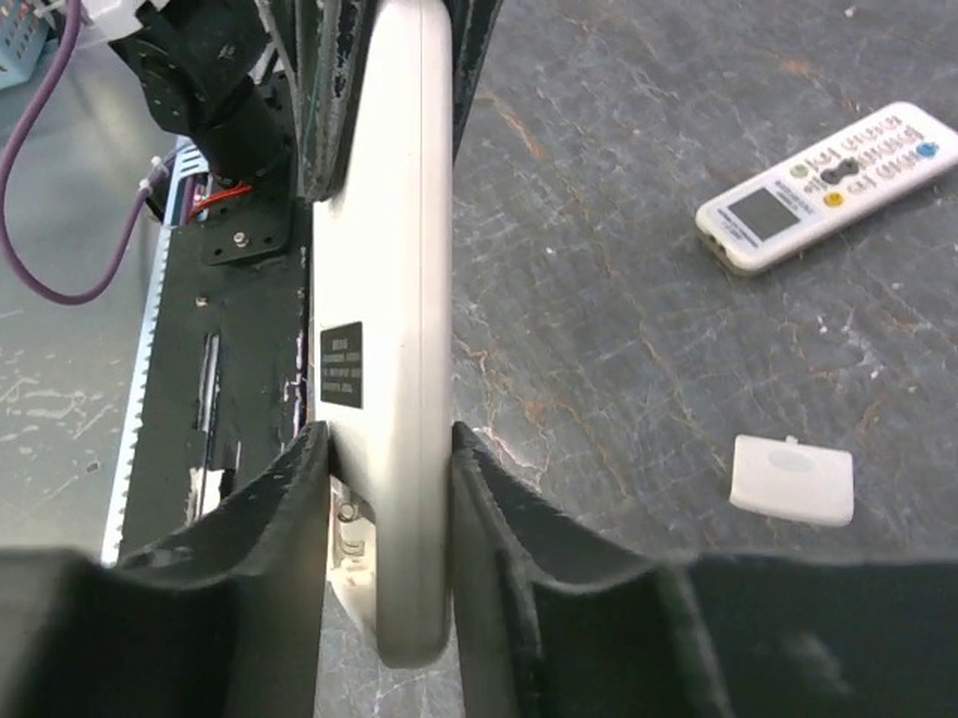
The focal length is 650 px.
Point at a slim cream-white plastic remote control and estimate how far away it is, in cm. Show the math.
Pixel: (880, 157)
Edges: (711, 248), (944, 125)
Size in pixels = √((944 - 711)² + (248 - 125)²) = 263 px
Actual size ≈ 13.3 cm
Depth = focal length × actual size / size in pixels = 650 × 13.3 / 263 = 32.9 cm
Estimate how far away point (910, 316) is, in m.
0.319
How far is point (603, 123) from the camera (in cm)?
43.5
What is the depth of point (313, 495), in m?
0.121
